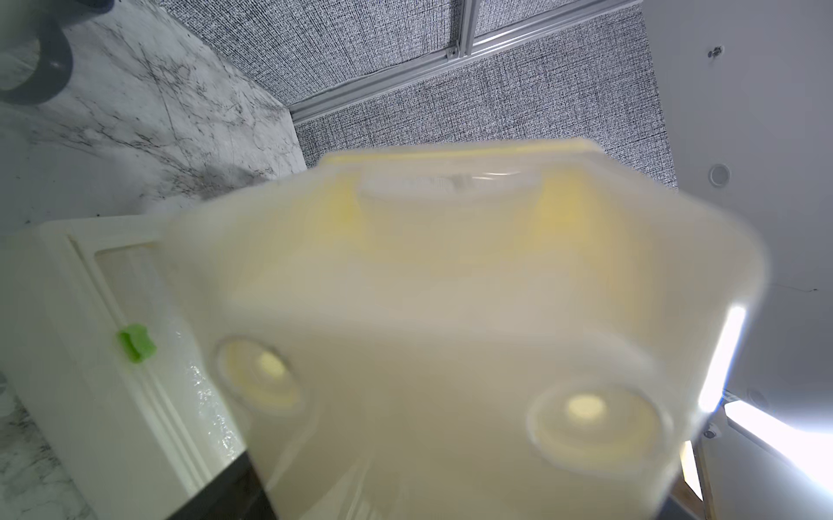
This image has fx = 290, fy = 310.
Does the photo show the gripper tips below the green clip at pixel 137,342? yes
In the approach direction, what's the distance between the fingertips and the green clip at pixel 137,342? 8.0 centimeters
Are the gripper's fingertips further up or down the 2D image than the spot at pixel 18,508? up
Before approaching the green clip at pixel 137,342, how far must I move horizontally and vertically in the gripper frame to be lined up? left 18.2 centimeters; down 3.5 centimeters
